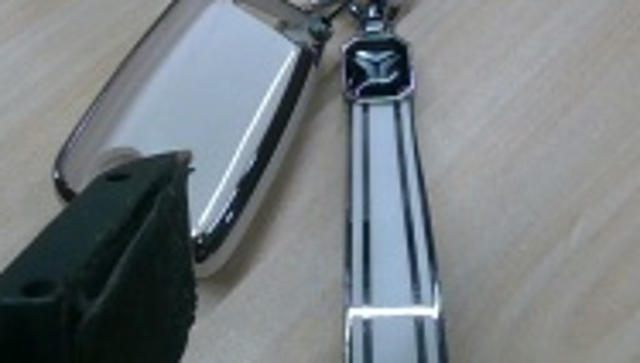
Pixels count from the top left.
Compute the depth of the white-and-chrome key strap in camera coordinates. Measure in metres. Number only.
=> 0.138
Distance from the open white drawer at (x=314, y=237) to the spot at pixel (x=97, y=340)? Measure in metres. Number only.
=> not in the image
